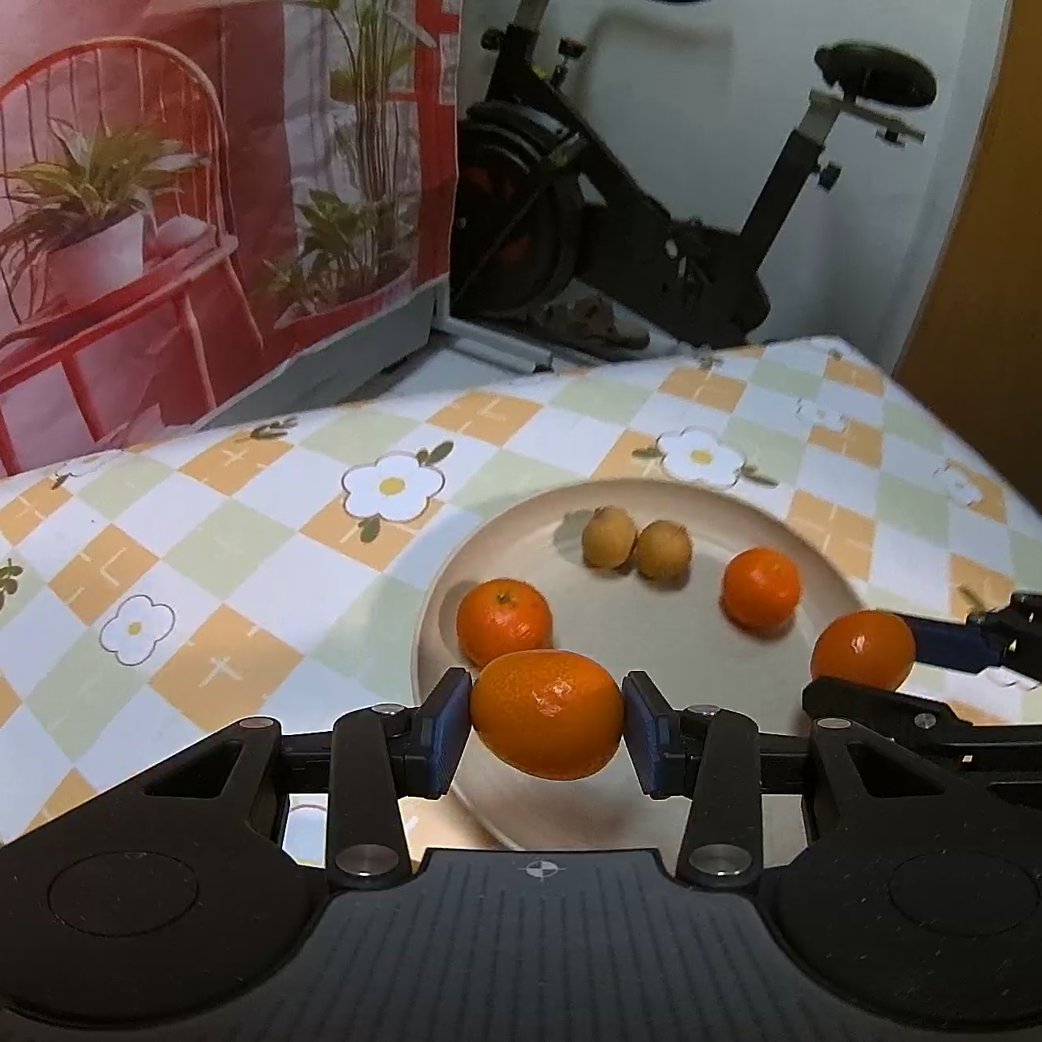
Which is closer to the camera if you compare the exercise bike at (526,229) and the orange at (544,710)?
The orange.

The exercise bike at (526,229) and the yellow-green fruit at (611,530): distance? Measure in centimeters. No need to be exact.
Roughly 106 centimeters.

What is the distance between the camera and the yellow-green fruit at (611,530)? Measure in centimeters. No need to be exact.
Roughly 27 centimeters.

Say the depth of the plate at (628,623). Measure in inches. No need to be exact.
Roughly 10 inches.

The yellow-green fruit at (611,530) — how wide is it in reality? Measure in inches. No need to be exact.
Roughly 1 inch.

